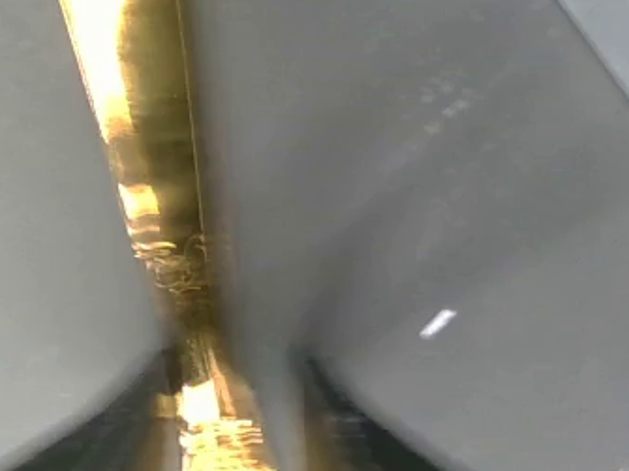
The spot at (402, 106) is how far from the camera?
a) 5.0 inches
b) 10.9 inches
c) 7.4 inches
a
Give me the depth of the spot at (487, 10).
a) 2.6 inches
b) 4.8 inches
b
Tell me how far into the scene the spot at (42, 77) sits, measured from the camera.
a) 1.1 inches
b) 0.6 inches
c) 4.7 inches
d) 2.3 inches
c
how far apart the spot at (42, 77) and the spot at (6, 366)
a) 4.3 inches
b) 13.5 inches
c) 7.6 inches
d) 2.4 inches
d
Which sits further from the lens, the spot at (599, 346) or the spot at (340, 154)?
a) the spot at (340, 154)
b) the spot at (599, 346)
b
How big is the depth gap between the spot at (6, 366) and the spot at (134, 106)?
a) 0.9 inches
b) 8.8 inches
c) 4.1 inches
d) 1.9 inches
a
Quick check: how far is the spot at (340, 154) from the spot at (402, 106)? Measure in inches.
0.5 inches
